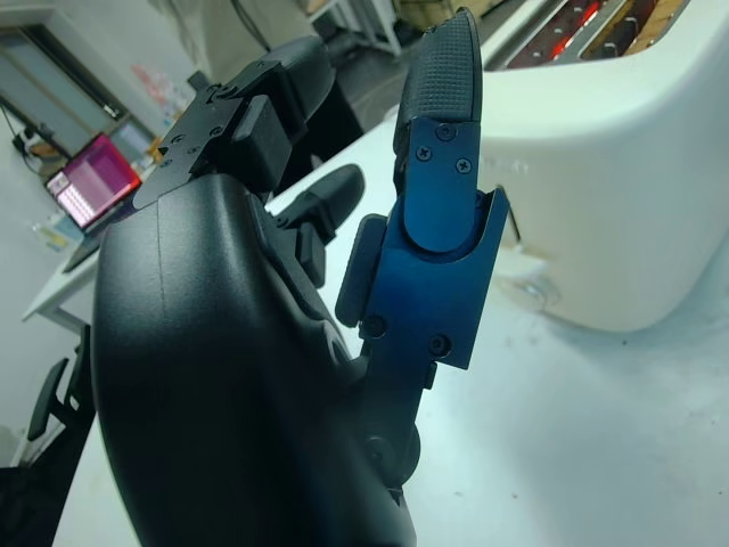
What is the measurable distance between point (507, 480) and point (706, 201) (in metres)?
0.143

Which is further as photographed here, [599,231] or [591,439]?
[591,439]

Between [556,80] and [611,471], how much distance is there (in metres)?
0.157

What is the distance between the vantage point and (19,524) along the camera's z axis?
595 millimetres

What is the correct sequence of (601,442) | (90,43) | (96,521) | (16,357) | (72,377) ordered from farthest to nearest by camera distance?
(90,43)
(16,357)
(72,377)
(96,521)
(601,442)

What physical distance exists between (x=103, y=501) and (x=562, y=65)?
44.6 centimetres

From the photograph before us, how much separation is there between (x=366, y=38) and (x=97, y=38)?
5.388 ft

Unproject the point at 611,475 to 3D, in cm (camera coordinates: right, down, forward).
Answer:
(10.7, 8.9, 14.0)

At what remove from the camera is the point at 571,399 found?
0.536 ft

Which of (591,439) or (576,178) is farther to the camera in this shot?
(591,439)

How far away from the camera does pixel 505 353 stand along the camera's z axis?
19.1 centimetres

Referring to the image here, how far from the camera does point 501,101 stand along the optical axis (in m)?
0.123

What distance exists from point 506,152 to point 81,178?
34.99 inches

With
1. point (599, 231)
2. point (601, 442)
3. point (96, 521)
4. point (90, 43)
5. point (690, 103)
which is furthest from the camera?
point (90, 43)

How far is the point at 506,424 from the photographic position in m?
0.171

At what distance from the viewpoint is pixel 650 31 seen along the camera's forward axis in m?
0.131

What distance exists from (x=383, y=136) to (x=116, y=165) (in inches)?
25.13

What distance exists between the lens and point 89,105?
200.9cm

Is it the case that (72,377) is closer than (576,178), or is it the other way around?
(576,178)

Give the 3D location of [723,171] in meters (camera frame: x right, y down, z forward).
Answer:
(0.142, -0.036, 0.126)

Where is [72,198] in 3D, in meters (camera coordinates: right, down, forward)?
(-0.614, -0.140, 0.727)

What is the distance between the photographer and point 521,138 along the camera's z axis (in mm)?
112

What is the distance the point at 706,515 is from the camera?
117 millimetres
